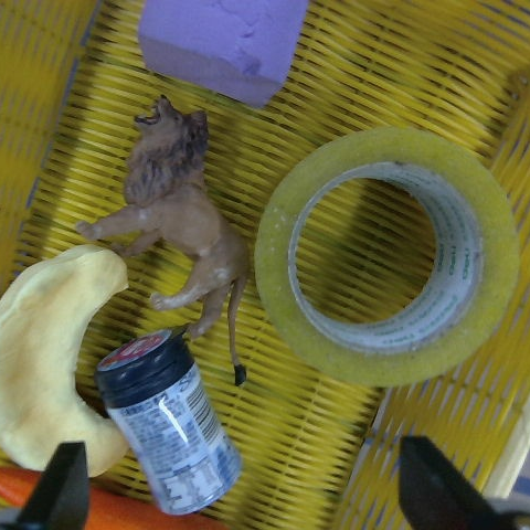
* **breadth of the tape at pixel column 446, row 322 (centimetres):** 11
